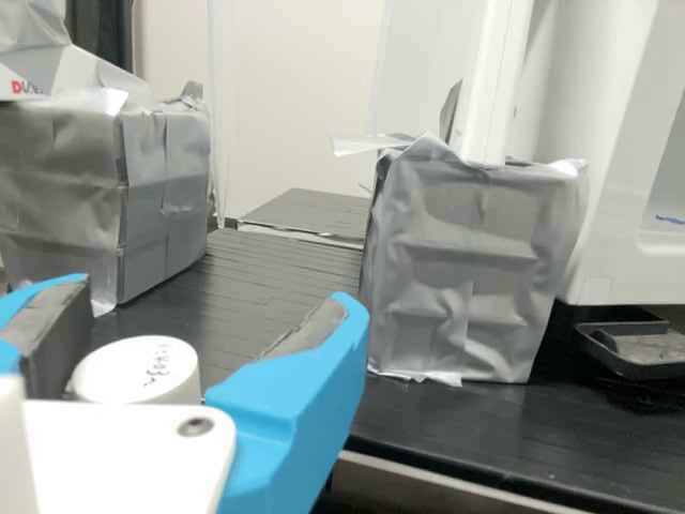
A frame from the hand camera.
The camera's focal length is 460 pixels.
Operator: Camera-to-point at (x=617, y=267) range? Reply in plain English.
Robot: Measured from the camera, the point at (x=617, y=267) is 25.3 cm away.
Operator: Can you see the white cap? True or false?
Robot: True.
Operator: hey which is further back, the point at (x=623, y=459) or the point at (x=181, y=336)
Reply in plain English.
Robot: Of the two, the point at (x=623, y=459) and the point at (x=181, y=336), the farther is the point at (x=181, y=336).
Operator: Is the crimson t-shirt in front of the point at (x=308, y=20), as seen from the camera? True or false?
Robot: I can't spot any crimson t-shirt.
